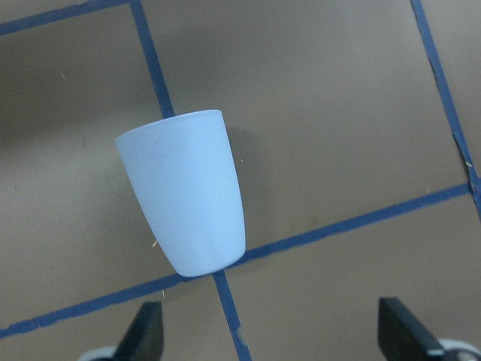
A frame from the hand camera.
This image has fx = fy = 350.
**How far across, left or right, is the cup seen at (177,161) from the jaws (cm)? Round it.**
Left: 5 centimeters

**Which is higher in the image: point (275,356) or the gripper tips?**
The gripper tips

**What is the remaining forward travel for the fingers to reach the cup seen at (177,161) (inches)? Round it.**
Roughly 3 inches

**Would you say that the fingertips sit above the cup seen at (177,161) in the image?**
No

